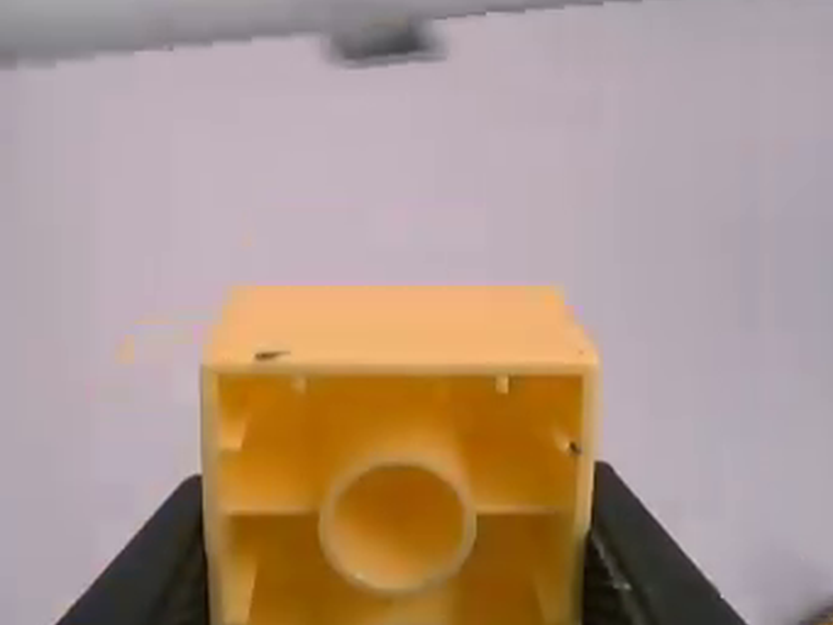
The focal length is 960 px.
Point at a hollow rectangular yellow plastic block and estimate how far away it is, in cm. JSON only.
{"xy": [399, 435], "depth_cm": 7.7}
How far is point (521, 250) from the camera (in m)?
0.455
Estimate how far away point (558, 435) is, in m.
0.077
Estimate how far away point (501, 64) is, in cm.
54.5
